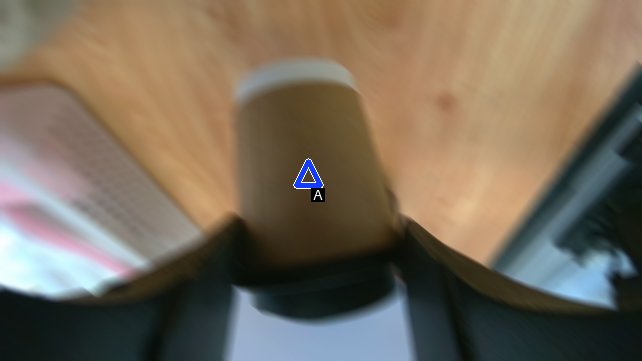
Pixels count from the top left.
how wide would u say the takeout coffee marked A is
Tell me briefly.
It measures about 0.063 m.
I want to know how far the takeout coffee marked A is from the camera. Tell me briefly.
I'd estimate 0.122 m.
